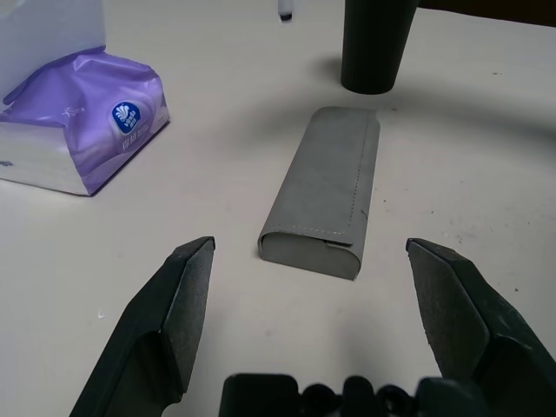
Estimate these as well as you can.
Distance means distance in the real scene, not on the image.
direct distance point (498, 340)–point (293, 109): 12 in
viewer distance to point (498, 340): 3 in
nearest to cam (point (230, 133)|point (114, 320)): point (114, 320)
point (483, 246) depth (from camera): 8 in
point (293, 109) depth estimate: 13 in
lens-to-point (547, 200) distance: 9 in
